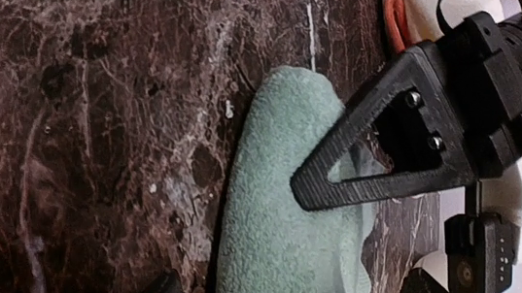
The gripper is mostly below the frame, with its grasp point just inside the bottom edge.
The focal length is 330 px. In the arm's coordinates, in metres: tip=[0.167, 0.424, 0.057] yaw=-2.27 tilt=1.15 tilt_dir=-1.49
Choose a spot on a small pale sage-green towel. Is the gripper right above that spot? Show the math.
Small pale sage-green towel: pixel (294, 284)
Spot straight below the gripper: (237, 278)
Gap right in the picture ≈ 0.017 m
Gap up in the picture ≈ -0.004 m
Picture right, in the arm's axes = (cos(yaw), sin(yaw)) = (cos(-2.27), sin(-2.27)) = (-0.644, -0.765)
Picture up, in the arm's axes = (-sin(yaw), cos(yaw)) = (0.765, -0.644)
Move = gap right · picture right + gap up · picture up = 0.017 · (-0.644, -0.765) + (-0.004) · (0.765, -0.644) = (-0.014, -0.010) m
New position = tip + move = (0.167, 0.424) + (-0.014, -0.010) = (0.153, 0.414) m
Length of the move = √((-0.014)² + (-0.010)²) = 0.017 m
Lined up (within 0.02 m)? 0.017 < 0.02, so yes
